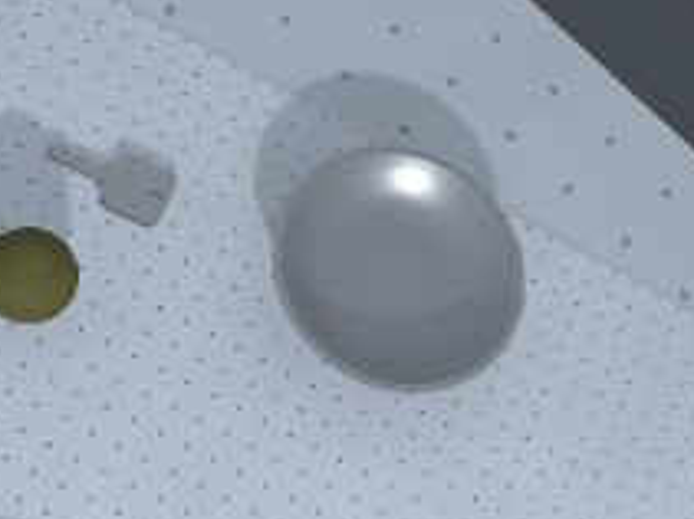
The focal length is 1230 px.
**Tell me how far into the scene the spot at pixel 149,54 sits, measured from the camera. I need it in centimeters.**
44.1

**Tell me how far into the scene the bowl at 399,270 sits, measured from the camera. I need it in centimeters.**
43.1

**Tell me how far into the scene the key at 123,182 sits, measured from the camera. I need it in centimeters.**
41.7

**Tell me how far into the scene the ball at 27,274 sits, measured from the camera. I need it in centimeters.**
37.0

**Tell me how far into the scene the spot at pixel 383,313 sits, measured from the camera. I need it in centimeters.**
42.3

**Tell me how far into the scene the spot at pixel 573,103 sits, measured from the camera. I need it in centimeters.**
48.4

